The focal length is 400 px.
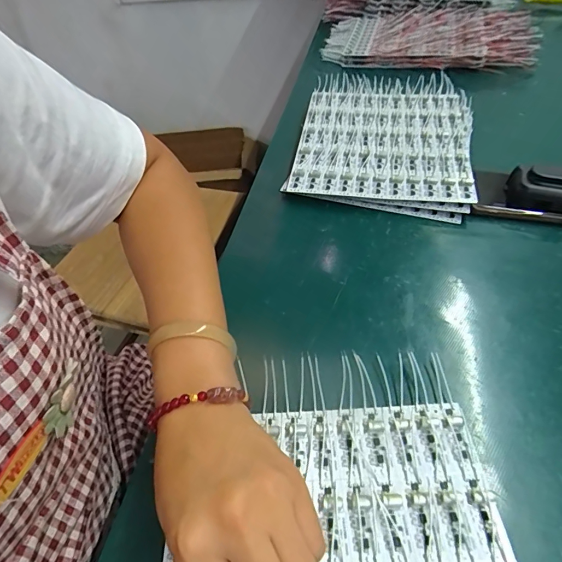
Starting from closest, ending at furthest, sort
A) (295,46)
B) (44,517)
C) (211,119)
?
(44,517) → (295,46) → (211,119)

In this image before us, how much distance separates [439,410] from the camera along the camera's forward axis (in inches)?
10.96

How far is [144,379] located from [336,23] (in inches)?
31.23

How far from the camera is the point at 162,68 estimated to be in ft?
4.924

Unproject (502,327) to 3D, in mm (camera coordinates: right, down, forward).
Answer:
(184, 39, 334)

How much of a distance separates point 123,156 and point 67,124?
0.150 ft

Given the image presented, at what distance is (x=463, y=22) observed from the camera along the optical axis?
28.13 inches

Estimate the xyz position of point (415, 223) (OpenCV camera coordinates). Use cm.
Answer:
(14.2, -6.0, 42.7)

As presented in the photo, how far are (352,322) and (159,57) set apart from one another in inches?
59.22

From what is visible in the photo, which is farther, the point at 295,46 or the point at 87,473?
the point at 295,46

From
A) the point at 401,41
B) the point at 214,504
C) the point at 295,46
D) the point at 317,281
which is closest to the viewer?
the point at 214,504

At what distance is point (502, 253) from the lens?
387mm

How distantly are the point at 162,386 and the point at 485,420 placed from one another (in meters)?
0.222

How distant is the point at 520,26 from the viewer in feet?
2.313

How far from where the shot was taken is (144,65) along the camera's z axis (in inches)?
58.98

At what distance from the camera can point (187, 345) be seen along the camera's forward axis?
0.253 m

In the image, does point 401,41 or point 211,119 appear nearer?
point 401,41

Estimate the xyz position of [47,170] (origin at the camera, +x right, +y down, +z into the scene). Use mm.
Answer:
(-148, -70, 252)

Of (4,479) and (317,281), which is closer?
(4,479)

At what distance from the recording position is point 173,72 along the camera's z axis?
4.944ft

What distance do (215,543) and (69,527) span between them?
0.470ft

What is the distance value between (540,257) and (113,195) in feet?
1.257

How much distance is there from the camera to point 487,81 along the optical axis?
0.660 meters
